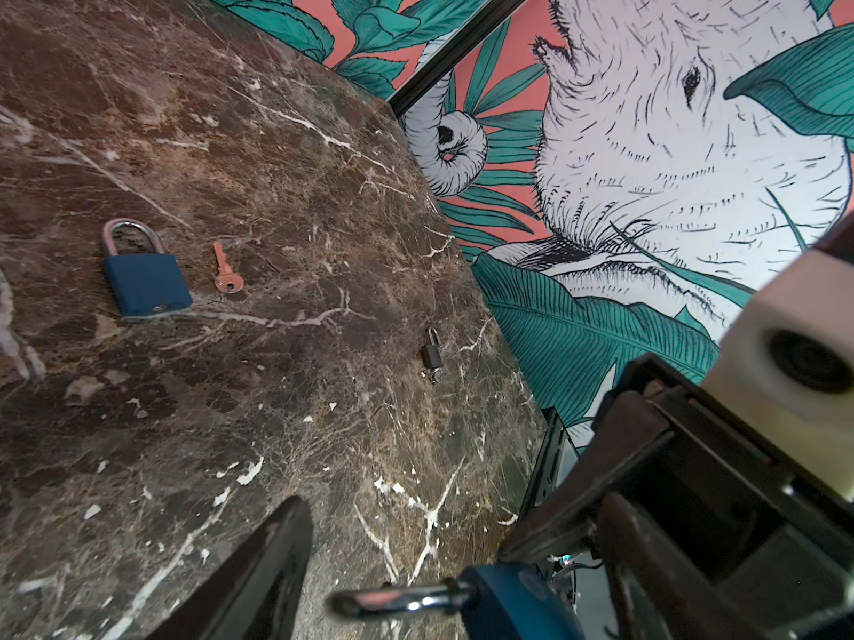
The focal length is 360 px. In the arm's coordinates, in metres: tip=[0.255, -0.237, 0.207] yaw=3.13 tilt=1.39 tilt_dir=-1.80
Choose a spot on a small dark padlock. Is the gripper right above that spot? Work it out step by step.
Small dark padlock: at (433, 355)
Where the gripper would land: (137, 618)
Gap right in the picture ≈ 0.189 m
Gap up in the picture ≈ 0.274 m
Picture right, in the arm's axes = (cos(yaw), sin(yaw)) = (cos(3.13), sin(3.13)) = (-1.000, 0.012)
Picture up, in the arm's axes = (-sin(yaw), cos(yaw)) = (-0.012, -1.000)
Move = gap right × picture right + gap up × picture up = 0.189 × (-1.000, 0.012) + 0.274 × (-0.012, -1.000) = (-0.192, -0.272) m
New position = tip + move = (0.255, -0.237) + (-0.192, -0.272) = (0.063, -0.509) m
Distance to move = √((-0.192)² + (-0.272)²) = 0.333 m
Lined up (within 0.02 m)? 0.333 ≥ 0.02, so no
